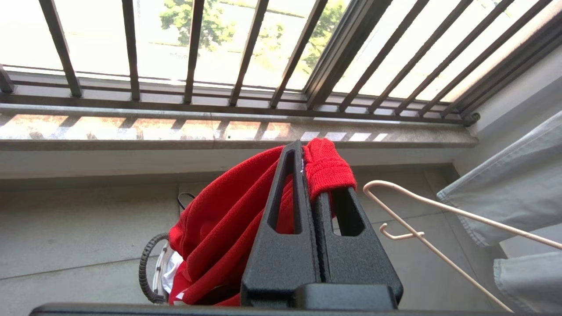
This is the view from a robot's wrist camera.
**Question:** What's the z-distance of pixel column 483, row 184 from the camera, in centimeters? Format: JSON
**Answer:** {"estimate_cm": 77.4}

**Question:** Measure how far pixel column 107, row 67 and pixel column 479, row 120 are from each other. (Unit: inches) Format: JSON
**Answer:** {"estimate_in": 57.9}

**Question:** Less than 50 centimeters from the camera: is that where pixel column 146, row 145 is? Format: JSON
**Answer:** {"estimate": false}

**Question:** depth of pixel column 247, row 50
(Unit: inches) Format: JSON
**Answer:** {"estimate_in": 27.2}

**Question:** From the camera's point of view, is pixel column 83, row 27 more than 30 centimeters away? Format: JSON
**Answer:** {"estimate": true}

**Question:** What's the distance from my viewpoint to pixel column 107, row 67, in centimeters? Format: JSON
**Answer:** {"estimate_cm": 71.4}

